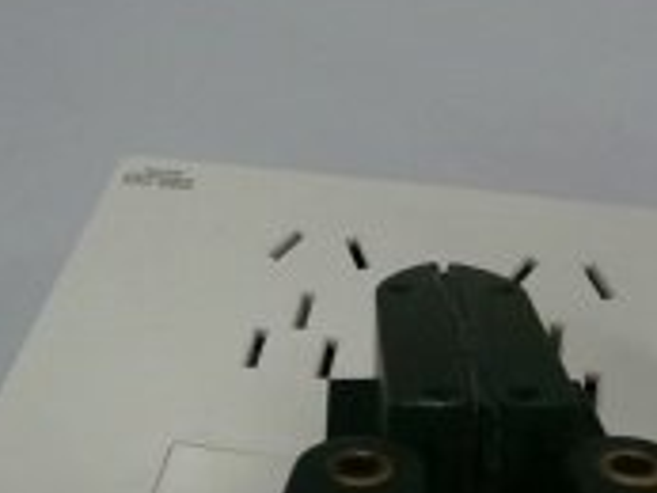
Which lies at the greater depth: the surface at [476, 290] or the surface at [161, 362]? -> The surface at [161, 362], I'd say.
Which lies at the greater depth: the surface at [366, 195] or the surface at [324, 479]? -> The surface at [366, 195], I'd say.
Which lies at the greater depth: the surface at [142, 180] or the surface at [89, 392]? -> The surface at [142, 180], I'd say.
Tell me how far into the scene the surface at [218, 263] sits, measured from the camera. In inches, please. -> Estimated at 6.1 inches.
